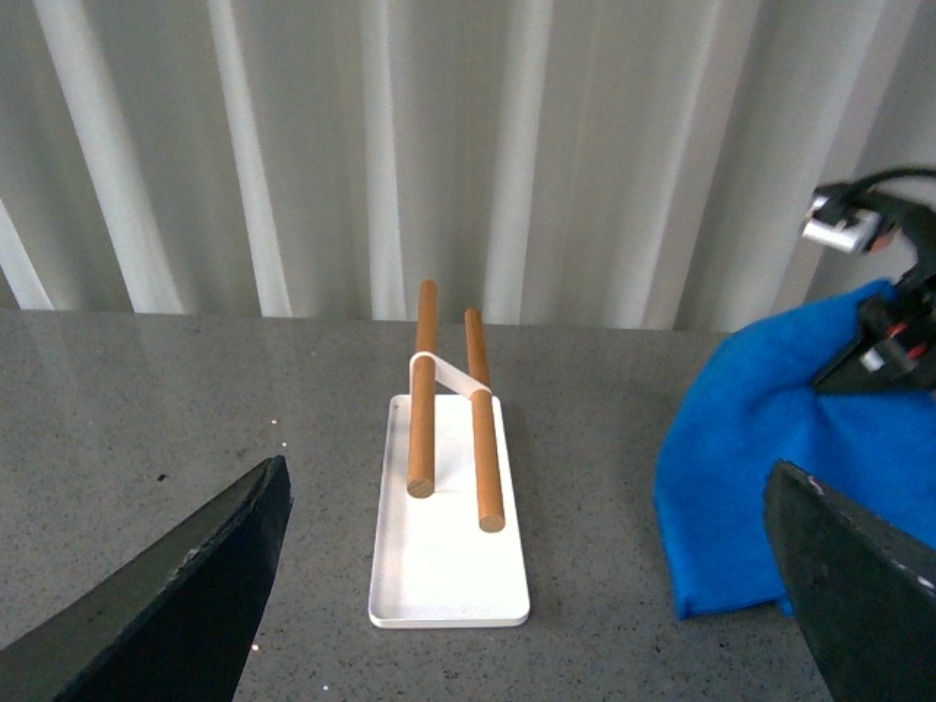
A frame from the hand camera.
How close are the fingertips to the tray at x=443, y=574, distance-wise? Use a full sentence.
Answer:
The distance from the fingertips to the tray at x=443, y=574 is 33.4 cm.
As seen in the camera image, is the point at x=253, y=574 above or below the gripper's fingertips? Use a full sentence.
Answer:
In the camera image, the point at x=253, y=574 is below the gripper's fingertips.
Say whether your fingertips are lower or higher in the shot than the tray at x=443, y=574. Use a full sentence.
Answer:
In the shot, the fingertips appear higher than the tray at x=443, y=574.
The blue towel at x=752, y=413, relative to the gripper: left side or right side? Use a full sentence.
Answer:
In this image, the blue towel at x=752, y=413 sits on the gripper's right.
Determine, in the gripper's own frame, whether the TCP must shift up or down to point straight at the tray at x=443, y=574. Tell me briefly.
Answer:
It's down.
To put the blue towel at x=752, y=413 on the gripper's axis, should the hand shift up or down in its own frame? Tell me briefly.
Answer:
Move down.
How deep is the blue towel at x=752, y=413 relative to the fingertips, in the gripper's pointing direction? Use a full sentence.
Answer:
Moving straight along its axis, the tool tip reaches the level of the blue towel at x=752, y=413 after 21.5 cm.
